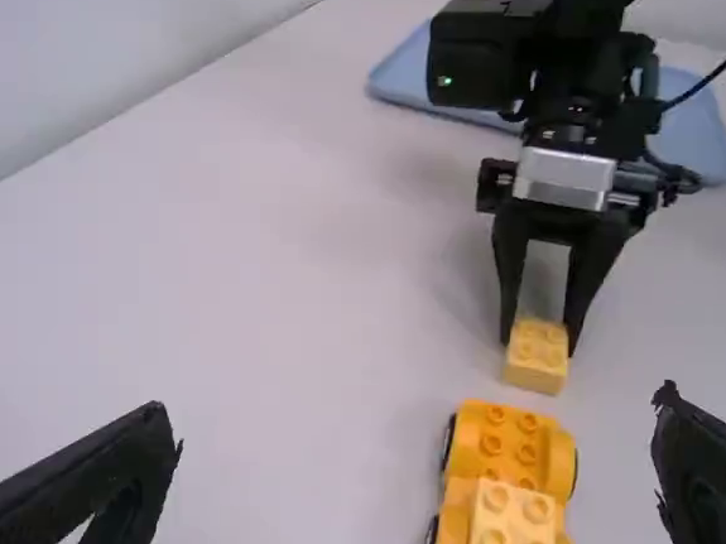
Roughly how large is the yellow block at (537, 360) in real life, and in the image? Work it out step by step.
Real size ≈ 4.1 cm
Opposite edges: (532, 389), (545, 321)
Apparent size = √((545 - 532)² + (389 - 321)²) = 69 px
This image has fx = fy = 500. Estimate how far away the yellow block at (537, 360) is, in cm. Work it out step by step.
Depth = focal length × real size / apparent size = 500 × 4.1 / 69 = 29.7 cm
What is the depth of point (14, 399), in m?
0.245
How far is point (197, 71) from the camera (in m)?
0.553
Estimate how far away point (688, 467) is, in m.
0.083
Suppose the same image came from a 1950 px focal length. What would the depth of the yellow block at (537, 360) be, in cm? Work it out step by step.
Depth = focal length × real size / apparent size = 1950 × 4.1 / 69 = 115.9 cm
